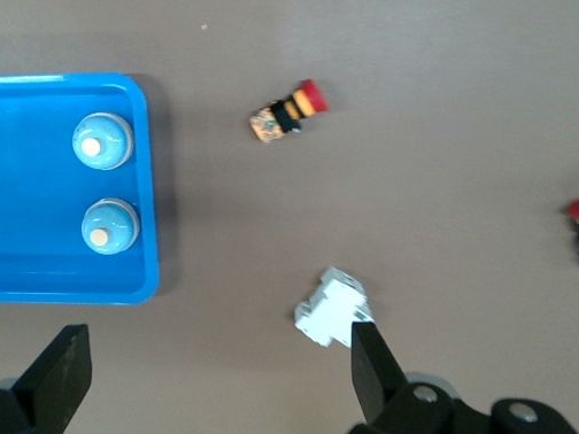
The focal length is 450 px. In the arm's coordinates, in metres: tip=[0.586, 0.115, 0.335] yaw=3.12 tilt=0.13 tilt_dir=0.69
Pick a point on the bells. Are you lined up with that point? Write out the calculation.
Bells: pixel (102, 140)
Where the gripper would land: (267, 162)
Gap right in the image ≈ -0.168 m
Gap up in the image ≈ 0.030 m
Image right, in the arm's axes = (cos(yaw), sin(yaw)) = (cos(3.12), sin(3.12)) = (-1.000, 0.022)
Image up, in the arm's axes = (-sin(yaw), cos(yaw)) = (-0.022, -1.000)
Move = gap right · image right + gap up · image up = -0.168 · (-1.000, 0.022) + 0.030 · (-0.022, -1.000) = (0.167, -0.034) m
Target = tip + move = (0.586, 0.115) + (0.167, -0.034) = (0.753, 0.081) m
Distance to move = √(0.167² + (-0.034)²) = 0.170 m
Lined up (within 0.02 m)? 0.170 ≥ 0.02, so no
